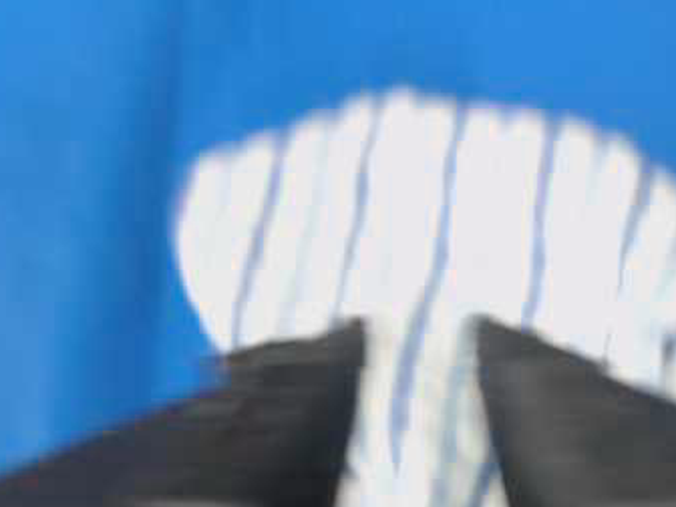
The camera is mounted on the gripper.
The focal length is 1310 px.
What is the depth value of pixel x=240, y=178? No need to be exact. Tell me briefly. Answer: Roughly 40 cm.
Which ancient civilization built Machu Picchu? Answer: The Inca
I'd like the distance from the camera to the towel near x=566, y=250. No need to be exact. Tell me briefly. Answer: Looks like 37 cm.
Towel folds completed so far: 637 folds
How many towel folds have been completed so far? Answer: 637 folds
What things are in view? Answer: A white cloth with bluish lines and two dark gripper fingers are in view, against a blue background.
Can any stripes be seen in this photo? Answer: Yes, there are thin bluish stripes.
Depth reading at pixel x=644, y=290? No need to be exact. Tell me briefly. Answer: Its depth is about 36 cm.
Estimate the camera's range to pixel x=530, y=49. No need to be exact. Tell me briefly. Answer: 42 cm.
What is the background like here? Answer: A plain blue surface
